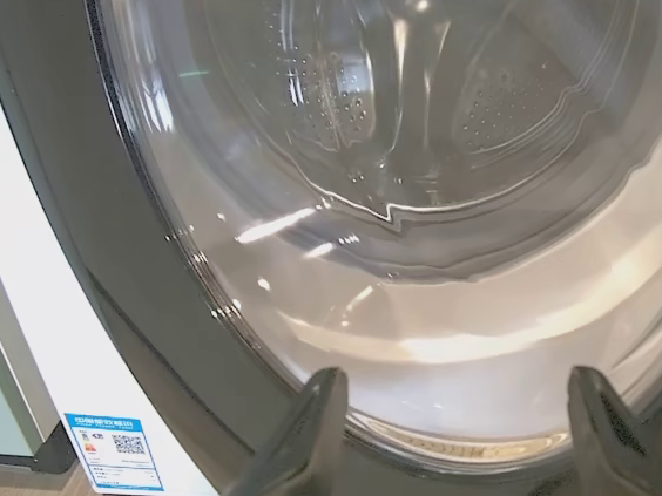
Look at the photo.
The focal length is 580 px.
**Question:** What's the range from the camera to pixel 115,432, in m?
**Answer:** The camera is 0.559 metres from pixel 115,432.

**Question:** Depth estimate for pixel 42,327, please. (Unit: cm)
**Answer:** That's 49.4 centimetres.

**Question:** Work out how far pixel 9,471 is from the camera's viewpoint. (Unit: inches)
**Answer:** Depth: 27.4 inches.

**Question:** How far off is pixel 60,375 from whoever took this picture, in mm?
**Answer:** 525 millimetres, roughly.

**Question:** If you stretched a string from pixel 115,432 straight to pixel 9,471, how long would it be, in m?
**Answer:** I get 0.224 metres.

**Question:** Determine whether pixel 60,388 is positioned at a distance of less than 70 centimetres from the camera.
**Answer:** Yes

